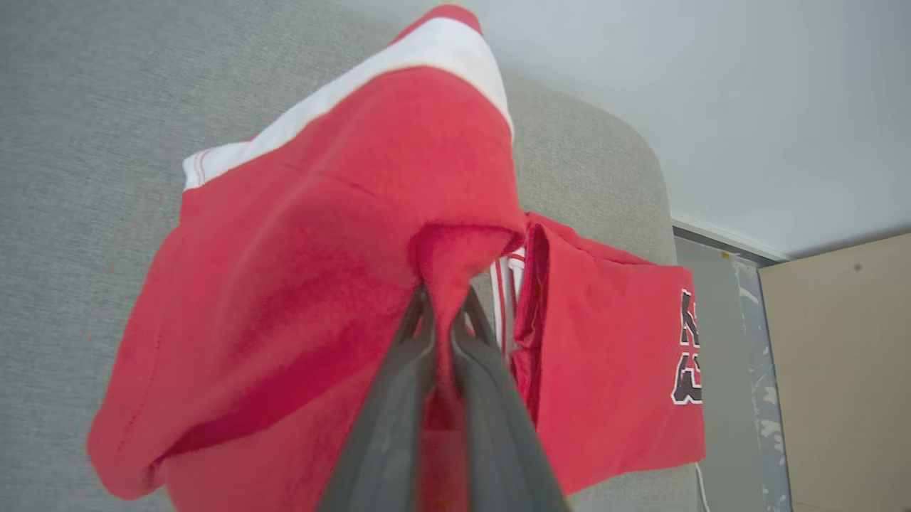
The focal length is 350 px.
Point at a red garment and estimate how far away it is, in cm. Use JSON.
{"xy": [606, 358], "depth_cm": 22.8}
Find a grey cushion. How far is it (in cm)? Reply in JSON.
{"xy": [144, 80], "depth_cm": 18.9}
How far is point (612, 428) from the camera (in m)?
0.228
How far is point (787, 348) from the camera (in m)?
0.860
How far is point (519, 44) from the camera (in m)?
0.421
